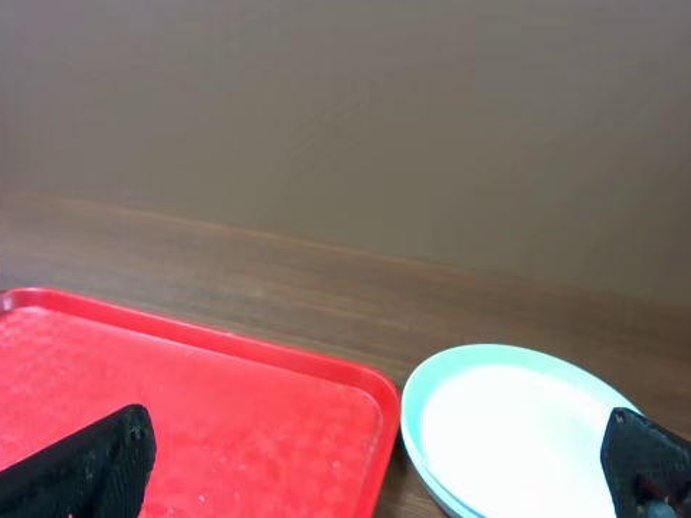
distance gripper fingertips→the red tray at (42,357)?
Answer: Around 405mm
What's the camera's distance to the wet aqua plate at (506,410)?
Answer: Around 375mm
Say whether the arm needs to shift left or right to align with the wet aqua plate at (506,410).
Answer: Right
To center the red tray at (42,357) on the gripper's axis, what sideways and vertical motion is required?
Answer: Left 281mm and down 164mm
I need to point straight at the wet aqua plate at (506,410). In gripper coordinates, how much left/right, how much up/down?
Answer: Right 101mm and down 197mm
